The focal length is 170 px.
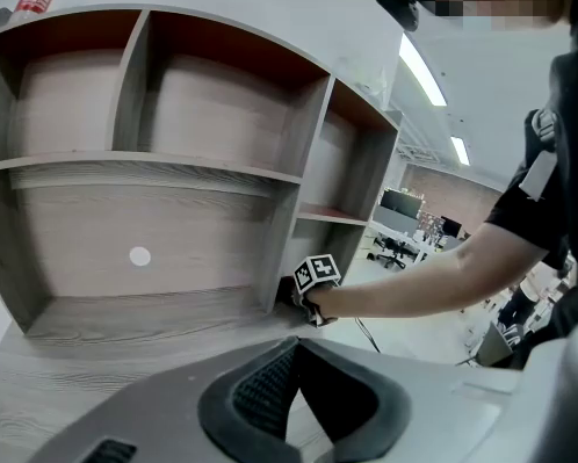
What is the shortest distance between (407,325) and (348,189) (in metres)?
0.57

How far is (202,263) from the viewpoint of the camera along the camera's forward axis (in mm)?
426

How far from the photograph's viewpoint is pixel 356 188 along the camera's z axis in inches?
20.59

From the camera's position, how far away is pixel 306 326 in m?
0.42

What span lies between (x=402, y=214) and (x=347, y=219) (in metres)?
2.31

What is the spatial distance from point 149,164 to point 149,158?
0.12 meters

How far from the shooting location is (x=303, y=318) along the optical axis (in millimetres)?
447

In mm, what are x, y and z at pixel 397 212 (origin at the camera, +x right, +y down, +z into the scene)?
(1538, -292, 2271)

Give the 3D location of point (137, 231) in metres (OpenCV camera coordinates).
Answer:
(-0.334, -0.008, 0.321)

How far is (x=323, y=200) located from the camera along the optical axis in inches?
21.56

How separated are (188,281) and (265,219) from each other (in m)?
0.27

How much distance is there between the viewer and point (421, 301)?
24.2 centimetres

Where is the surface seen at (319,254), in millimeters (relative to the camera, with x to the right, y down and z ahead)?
(114, 85, 638)

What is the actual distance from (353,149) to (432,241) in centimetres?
229.6

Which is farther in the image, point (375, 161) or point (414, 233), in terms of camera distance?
point (414, 233)

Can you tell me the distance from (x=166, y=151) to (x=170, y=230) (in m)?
0.17

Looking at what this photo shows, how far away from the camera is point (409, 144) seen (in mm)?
3632

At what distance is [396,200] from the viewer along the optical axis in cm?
231.1

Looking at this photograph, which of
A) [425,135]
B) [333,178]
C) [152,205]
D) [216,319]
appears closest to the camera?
[152,205]

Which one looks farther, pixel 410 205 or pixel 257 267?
pixel 410 205

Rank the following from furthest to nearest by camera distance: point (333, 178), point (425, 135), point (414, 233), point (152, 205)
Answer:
point (425, 135)
point (414, 233)
point (333, 178)
point (152, 205)

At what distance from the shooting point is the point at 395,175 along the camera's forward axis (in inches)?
171.14
